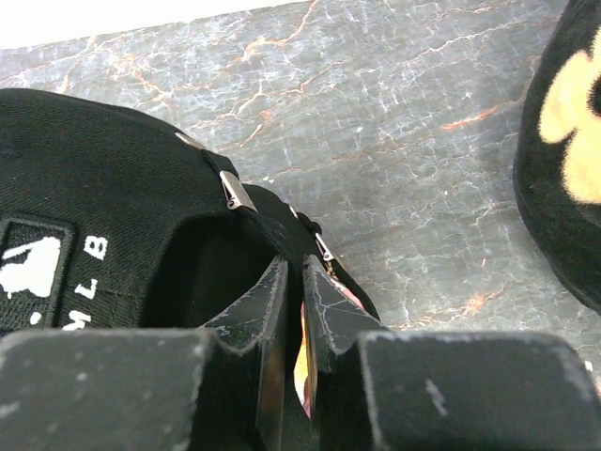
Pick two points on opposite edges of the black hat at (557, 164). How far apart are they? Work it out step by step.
Physical size ~ 17.1 cm
Opposite edges: (557, 25), (557, 274)
Size in pixels = 274 - 25 = 249 px
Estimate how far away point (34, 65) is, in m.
0.503
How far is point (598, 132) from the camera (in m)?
0.186
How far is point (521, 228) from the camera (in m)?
0.326
